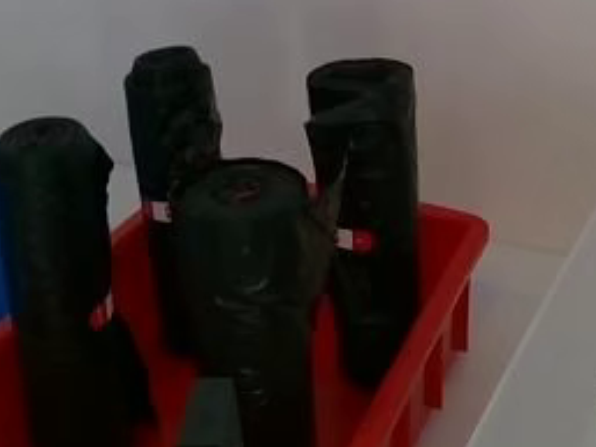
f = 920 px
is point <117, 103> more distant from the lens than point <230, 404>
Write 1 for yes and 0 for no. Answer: 1
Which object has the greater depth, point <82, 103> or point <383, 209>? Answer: Point <82, 103>, I'd say.
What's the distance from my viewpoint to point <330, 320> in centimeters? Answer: Approximately 50.2 cm.
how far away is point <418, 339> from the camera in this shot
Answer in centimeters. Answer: 38.8 cm or so.
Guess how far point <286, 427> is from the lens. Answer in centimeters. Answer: Its depth is about 33.8 cm.
